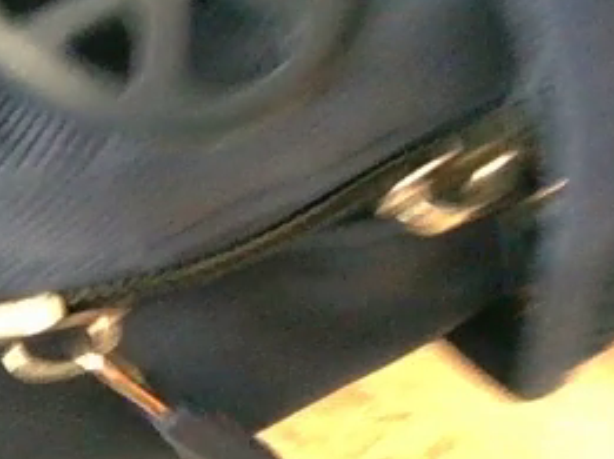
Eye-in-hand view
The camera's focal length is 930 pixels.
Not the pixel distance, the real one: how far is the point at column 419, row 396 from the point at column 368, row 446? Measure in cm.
1.8 cm

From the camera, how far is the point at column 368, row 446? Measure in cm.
23.1 cm

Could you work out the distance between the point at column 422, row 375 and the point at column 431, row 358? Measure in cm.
0.5 cm

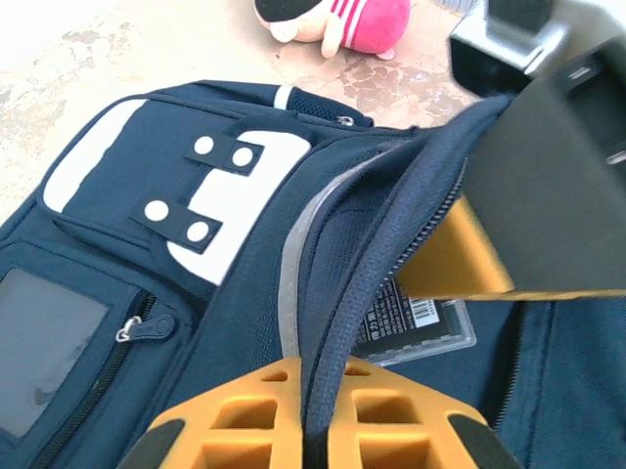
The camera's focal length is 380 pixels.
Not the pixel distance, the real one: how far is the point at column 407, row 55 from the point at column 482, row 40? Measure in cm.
33.8 cm

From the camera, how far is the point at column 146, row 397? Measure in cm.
20.2 cm

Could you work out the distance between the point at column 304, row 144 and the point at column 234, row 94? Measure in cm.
10.4 cm

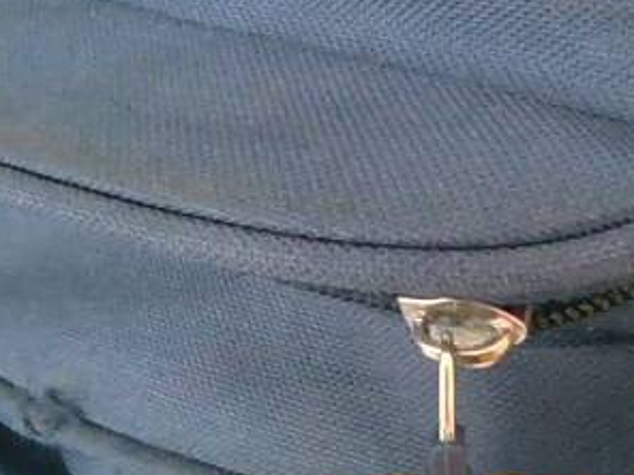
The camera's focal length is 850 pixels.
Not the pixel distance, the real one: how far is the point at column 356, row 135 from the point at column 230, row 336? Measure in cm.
4.1 cm

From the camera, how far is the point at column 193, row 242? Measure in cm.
9.8 cm

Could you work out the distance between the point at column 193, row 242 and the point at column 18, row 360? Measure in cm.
7.0 cm

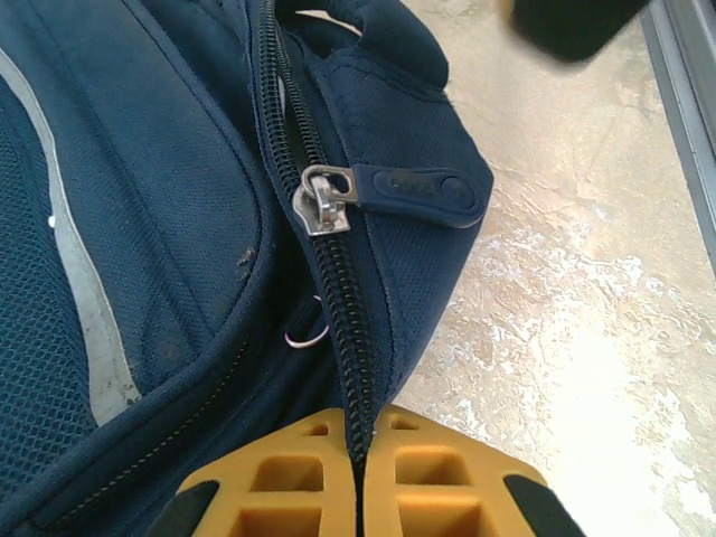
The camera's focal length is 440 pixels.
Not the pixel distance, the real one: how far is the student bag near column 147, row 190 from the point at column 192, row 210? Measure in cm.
1.6 cm

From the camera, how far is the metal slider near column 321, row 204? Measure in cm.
8.0 cm

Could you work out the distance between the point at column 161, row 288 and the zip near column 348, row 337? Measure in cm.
5.1 cm

